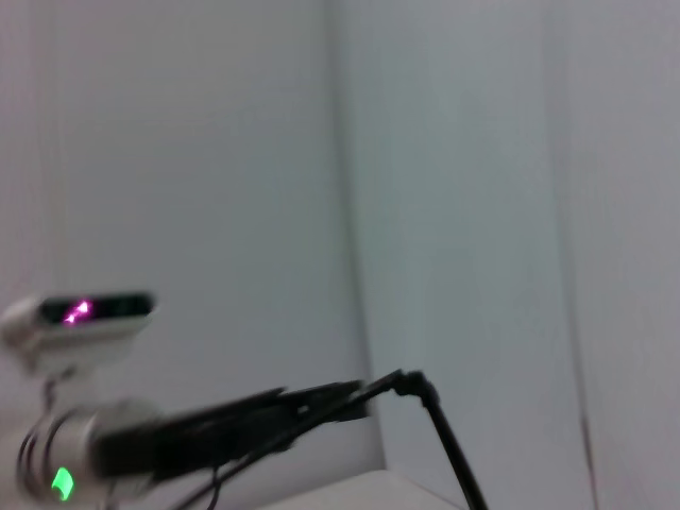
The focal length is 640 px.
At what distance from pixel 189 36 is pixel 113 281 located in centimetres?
30.6

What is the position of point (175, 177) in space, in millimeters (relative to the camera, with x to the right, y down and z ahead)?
(-205, -94, 771)

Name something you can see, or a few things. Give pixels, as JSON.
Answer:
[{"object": "pale wall", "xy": [457, 159]}]

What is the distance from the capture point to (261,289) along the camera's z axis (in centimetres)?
81.7

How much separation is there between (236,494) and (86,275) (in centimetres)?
31.4

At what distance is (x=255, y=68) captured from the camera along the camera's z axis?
32.22 inches

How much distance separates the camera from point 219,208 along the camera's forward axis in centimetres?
79.4

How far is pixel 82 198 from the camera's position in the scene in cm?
72.5

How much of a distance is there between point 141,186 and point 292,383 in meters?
0.307

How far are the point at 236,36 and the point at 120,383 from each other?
0.441m

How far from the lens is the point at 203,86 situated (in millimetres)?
787

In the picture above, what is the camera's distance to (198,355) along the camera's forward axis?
0.777 meters

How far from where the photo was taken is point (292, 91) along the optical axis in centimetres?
84.2

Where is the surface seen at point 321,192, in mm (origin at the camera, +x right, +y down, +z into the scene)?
(-34, -85, 857)

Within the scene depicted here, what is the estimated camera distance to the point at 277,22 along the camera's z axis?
32.78 inches
